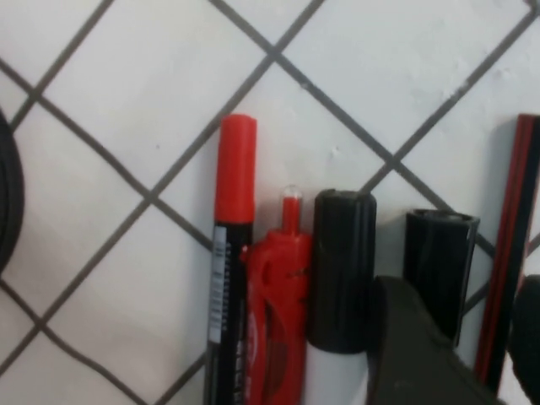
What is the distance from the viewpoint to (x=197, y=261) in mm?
133

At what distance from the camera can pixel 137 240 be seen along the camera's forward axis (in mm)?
134

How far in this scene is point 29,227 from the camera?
136mm

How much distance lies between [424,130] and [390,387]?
73mm

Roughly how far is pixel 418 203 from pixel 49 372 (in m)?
0.109

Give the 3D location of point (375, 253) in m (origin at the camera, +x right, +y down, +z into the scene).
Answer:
(0.028, 0.011, 0.128)

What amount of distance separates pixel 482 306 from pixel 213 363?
0.068 metres

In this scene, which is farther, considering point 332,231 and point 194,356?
point 194,356

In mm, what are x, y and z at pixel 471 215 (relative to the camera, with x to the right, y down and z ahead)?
(50, 1, 124)

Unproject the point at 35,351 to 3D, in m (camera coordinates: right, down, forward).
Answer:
(-0.063, 0.039, 0.142)

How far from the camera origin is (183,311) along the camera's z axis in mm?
136

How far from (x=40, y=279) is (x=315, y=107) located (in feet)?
0.281

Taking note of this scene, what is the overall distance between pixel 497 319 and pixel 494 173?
3.6cm

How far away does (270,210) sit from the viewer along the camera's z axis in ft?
0.424

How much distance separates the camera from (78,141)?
131 mm

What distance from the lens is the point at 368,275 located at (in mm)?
119

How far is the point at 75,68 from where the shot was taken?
0.421 feet

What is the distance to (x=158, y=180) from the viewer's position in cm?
13.1

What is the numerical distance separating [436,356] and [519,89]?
73 mm

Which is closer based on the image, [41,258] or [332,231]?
[332,231]
